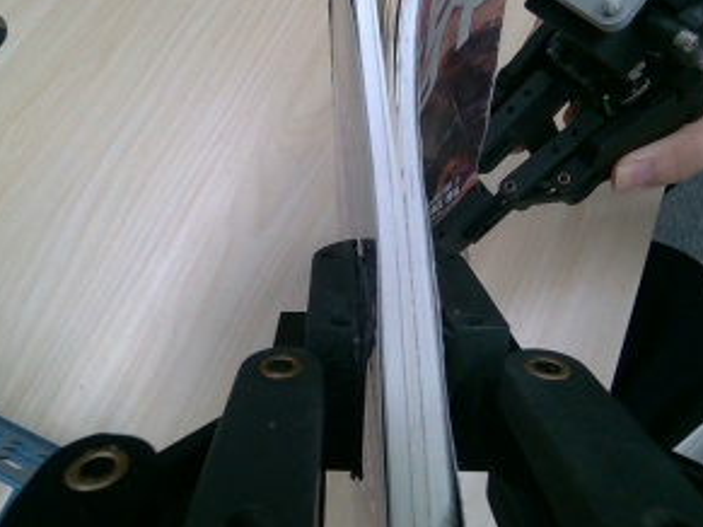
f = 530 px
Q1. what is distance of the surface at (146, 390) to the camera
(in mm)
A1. Somewhere near 313 millimeters.

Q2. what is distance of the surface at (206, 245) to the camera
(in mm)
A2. Somewhere near 344 millimeters.

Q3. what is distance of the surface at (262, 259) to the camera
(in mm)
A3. Somewhere near 342 millimeters.

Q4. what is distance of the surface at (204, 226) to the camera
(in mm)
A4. Somewhere near 348 millimeters.

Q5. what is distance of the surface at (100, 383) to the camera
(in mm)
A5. Somewhere near 313 millimeters.

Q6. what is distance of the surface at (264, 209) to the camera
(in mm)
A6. Somewhere near 354 millimeters.

